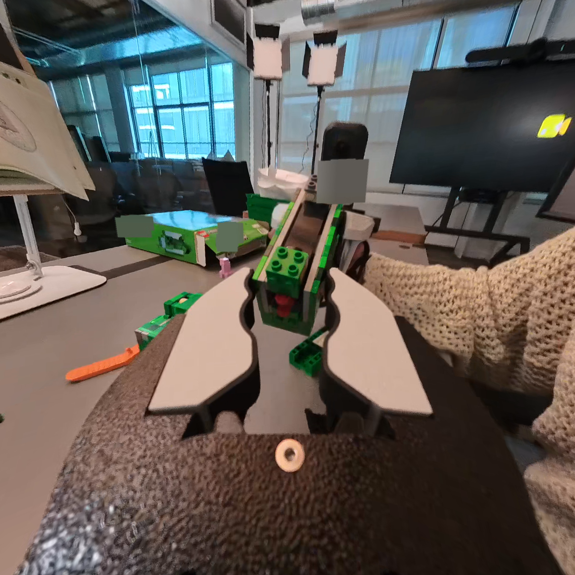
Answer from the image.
At what distance from the camera does the green studded block seen at (x=287, y=265) appear?
A. 0.12 m
B. 0.05 m
A
At what distance from the camera does pixel (x=348, y=14) appear?
A. 2.75 m
B. 4.28 m
A
At what distance from the camera does pixel (x=294, y=17) appear?
A. 3.38 m
B. 6.97 m
C. 29.73 m
D. 14.40 m
A
At what distance from the camera does pixel (x=158, y=65) appear?
A. 1.25 m
B. 2.33 m
C. 4.34 m
D. 0.67 m
C
At what distance from the camera does pixel (x=305, y=284) appear?
A. 0.09 m
B. 0.12 m
B
At what distance from the camera does pixel (x=448, y=28) appear?
A. 1.60 m
B. 3.01 m
C. 5.66 m
B
I'm trying to figure out if pixel (x=147, y=156) or pixel (x=516, y=250) is closer to the camera. Which?
A. pixel (x=147, y=156)
B. pixel (x=516, y=250)
B
